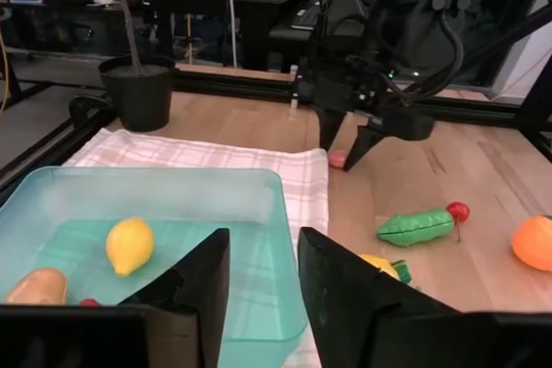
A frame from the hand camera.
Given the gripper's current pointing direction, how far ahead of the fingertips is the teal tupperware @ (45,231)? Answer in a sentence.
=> The teal tupperware @ (45,231) lies ahead of the gripper tips, along the gripper axis, by 21.5 centimeters.
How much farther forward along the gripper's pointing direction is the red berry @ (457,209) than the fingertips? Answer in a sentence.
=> The along-axis distance from the fingertips to the red berry @ (457,209) works out to 24.9 centimeters.
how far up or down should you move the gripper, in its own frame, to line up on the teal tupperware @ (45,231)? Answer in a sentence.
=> The up/down move of the end effector in its own frame that lines it up with the teal tupperware @ (45,231) is 10.8 centimeters down.
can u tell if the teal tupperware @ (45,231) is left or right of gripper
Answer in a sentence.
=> The lateral correction needed for the teal tupperware @ (45,231) is to the left.
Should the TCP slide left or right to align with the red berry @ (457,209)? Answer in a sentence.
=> To center on the red berry @ (457,209), the arm must translate right.
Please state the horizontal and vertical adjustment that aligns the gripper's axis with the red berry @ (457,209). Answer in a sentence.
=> The in-plane displacement from the gripper axis to the red berry @ (457,209) amounts to 24.5 centimeters right and 9.6 centimeters down.
